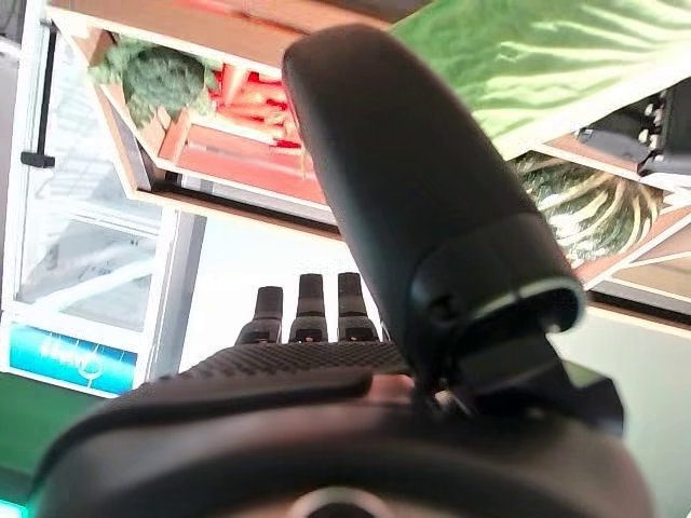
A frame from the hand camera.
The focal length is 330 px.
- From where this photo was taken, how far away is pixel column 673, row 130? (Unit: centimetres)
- It's about 19.8 cm away.
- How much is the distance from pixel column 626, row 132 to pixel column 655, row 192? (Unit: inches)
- It's about 14.3 in.
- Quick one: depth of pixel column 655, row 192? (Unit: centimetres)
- About 46.2 cm from the camera.
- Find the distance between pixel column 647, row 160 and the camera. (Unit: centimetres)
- Its depth is about 21.2 cm.
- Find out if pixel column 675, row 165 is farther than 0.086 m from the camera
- yes
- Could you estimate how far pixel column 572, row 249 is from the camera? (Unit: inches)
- Pixel column 572, row 249 sits about 18.8 in away.
